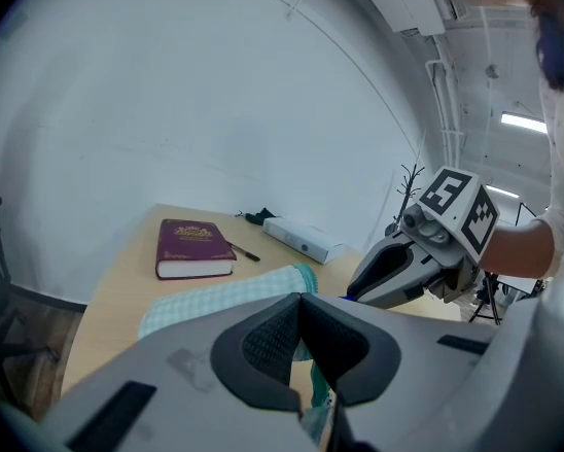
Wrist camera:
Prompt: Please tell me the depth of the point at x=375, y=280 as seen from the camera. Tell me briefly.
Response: Depth: 18.0 centimetres.

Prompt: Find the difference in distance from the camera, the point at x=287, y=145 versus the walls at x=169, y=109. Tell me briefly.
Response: About 33.2 centimetres further away.

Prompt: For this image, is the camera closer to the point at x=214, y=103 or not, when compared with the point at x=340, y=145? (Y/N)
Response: Y

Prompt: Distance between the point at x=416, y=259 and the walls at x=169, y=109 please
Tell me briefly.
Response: About 89.5 centimetres.

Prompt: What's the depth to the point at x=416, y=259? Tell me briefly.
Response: The depth is 13.2 centimetres.

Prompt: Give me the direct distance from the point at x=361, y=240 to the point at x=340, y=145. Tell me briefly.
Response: Approximately 110.2 centimetres.

